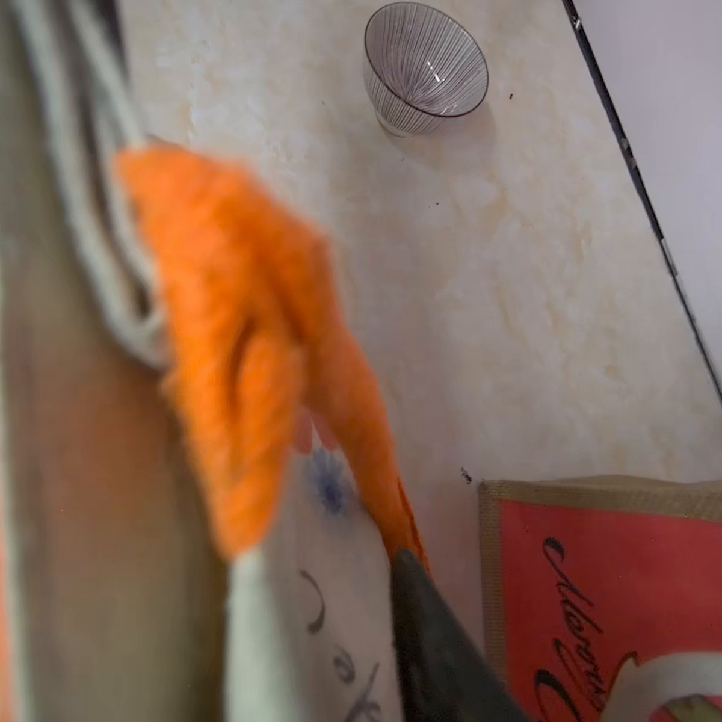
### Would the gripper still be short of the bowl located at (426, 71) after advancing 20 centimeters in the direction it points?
Yep

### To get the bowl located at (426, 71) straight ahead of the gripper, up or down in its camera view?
Head up to aim at the bowl located at (426, 71).

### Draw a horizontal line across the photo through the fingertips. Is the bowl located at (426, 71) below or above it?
The bowl located at (426, 71) appears above the fingertips in the photo.

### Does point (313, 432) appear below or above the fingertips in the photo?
In the photo, point (313, 432) is above the fingertips.

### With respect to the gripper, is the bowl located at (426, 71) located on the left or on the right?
Hmm, right.

